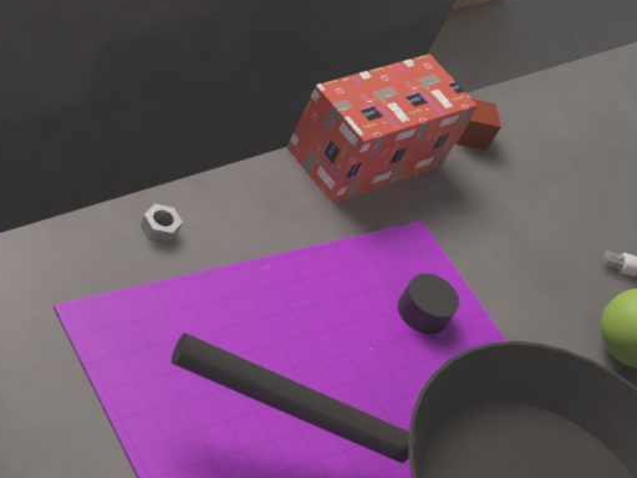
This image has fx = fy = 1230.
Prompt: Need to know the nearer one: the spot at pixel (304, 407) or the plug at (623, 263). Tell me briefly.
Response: The spot at pixel (304, 407), by the look of it.

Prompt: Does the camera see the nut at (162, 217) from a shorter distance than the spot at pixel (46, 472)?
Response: Nope.

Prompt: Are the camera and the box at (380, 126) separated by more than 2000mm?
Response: Nope.

